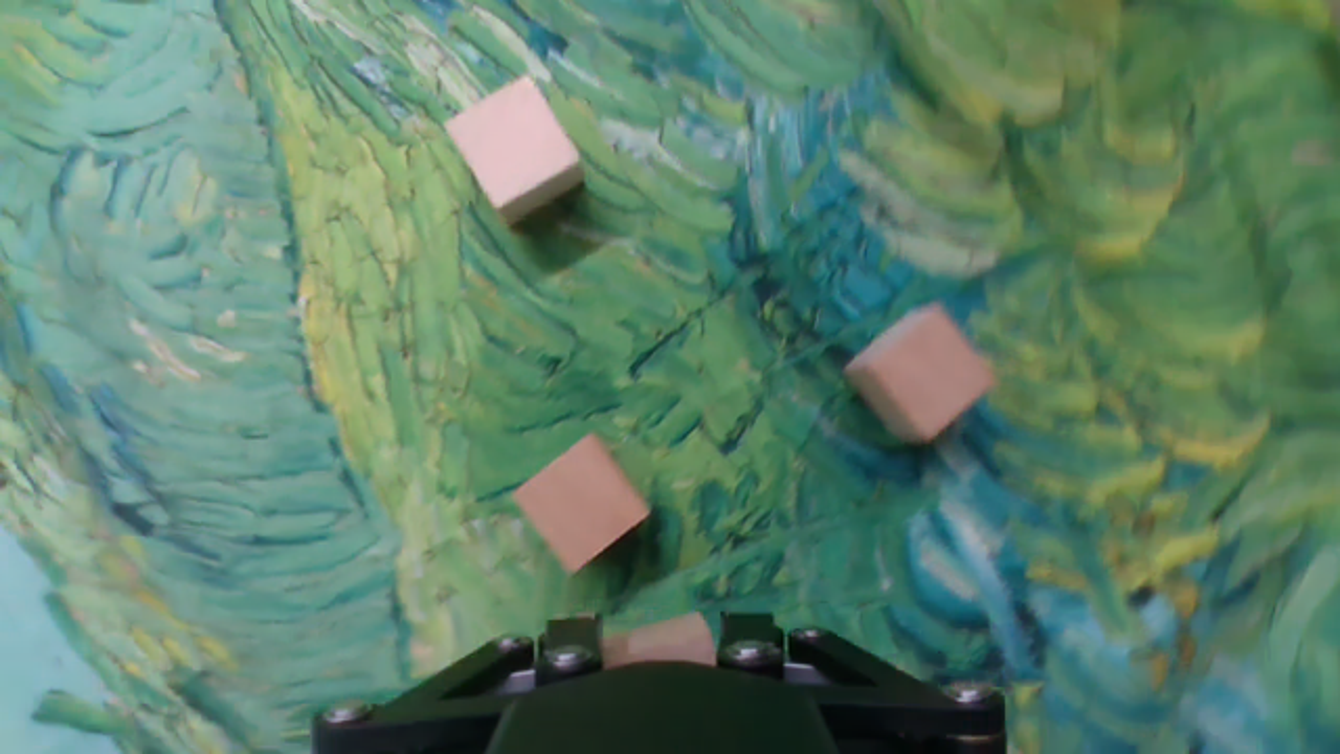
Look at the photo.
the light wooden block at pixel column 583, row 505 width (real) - 30 mm
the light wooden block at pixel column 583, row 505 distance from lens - 282 mm
